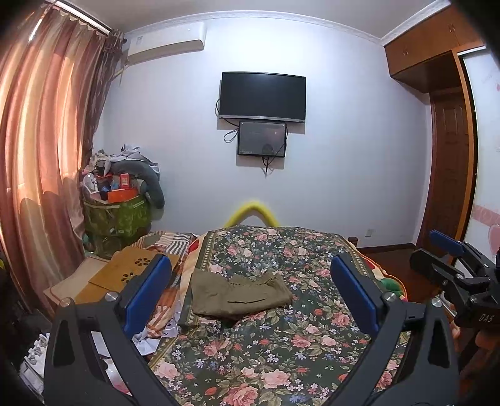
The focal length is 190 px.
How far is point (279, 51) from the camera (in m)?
1.387
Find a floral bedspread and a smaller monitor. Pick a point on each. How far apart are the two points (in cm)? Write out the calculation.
Floral bedspread: pixel (281, 353), depth: about 31.6 cm
Smaller monitor: pixel (262, 139), depth: about 152.4 cm
Gap in the image plane: about 84.0 cm
Depth gap = 152.4 - 31.6 = 120.8 cm
Straight-line distance = sqrt(gap in the image plane^2 + depth gap^2) = sqrt(84.0^2 + 120.8^2) = 147.1 cm
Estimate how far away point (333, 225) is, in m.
1.786
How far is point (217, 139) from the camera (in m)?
1.604
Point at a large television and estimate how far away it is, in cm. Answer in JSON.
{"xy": [262, 95], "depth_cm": 143.9}
